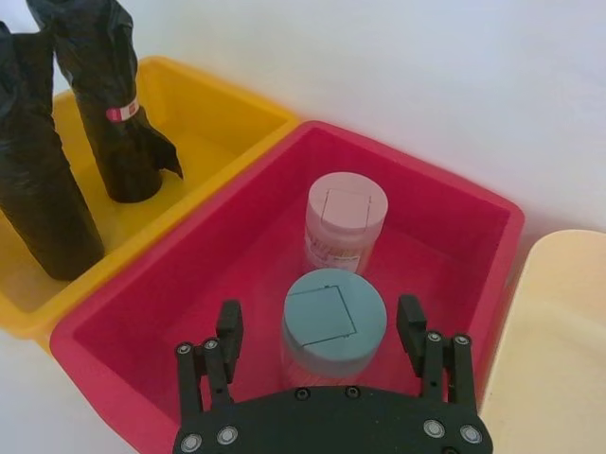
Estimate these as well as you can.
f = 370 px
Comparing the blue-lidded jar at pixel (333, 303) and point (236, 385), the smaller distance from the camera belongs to the blue-lidded jar at pixel (333, 303).
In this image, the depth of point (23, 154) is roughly 7.6 in.
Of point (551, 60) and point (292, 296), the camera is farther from point (551, 60).
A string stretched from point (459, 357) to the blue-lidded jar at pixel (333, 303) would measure 2.4 in.
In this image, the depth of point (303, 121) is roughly 12.2 in.
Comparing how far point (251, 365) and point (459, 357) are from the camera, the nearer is point (459, 357).
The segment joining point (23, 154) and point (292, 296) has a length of 6.3 in.
